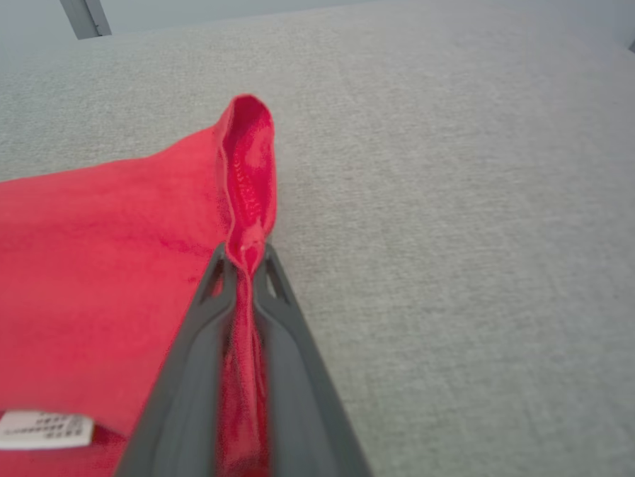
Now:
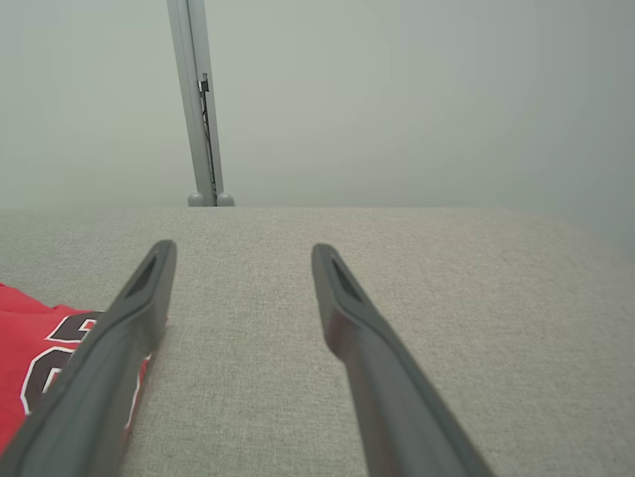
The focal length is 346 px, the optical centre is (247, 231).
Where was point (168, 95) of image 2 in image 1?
out of view
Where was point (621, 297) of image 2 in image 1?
[612, 75]
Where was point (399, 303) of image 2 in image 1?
[304, 117]
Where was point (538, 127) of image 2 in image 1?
out of view
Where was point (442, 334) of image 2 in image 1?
[364, 150]
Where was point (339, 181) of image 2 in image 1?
[257, 0]
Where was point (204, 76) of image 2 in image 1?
out of view
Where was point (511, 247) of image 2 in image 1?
[466, 30]
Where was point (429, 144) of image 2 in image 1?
out of view
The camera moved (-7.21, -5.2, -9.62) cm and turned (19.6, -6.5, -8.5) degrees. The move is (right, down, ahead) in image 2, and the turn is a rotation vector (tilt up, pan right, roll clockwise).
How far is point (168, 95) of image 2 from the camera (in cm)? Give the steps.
In image 1: out of view, so can't triangulate
Depth by eye ≈ 70.4 cm
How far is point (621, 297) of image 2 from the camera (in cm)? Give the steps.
In image 1: (612, 75)
Lens distortion: too large to triangulate
Depth by eye ≈ 28.7 cm
